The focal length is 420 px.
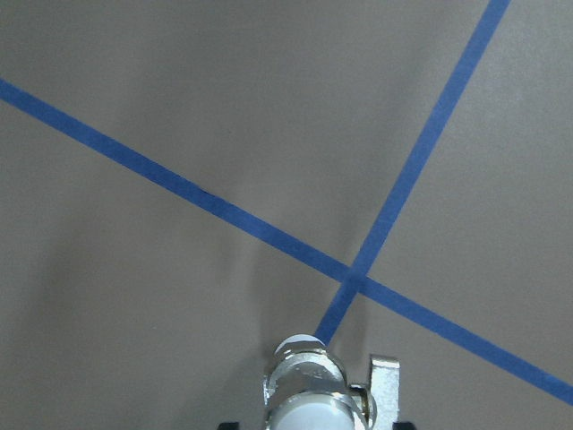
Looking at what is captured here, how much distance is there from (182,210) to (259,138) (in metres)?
0.058

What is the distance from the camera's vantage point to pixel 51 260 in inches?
9.10

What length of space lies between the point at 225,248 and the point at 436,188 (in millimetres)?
121

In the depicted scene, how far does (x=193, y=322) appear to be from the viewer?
0.233m

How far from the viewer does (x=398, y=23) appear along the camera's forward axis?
22.5cm

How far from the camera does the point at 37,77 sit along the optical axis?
0.226 metres

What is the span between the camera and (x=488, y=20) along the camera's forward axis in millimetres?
225

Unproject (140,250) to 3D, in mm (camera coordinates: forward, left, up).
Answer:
(231, 81, -19)

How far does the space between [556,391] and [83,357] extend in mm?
269

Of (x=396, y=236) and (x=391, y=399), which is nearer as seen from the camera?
(x=391, y=399)

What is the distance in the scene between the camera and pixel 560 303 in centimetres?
23.2

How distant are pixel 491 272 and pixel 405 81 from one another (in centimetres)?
11.7

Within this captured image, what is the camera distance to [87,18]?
225 millimetres

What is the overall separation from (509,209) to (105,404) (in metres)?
0.252

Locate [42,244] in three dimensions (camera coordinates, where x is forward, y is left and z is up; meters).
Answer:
(0.231, 0.136, -0.015)

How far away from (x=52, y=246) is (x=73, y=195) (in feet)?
0.102

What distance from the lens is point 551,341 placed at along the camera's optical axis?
233mm

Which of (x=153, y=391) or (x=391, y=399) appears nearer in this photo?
(x=391, y=399)

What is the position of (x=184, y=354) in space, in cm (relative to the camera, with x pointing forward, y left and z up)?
(23.4, 5.7, -7.7)

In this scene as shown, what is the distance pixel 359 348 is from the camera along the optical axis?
23.3 centimetres
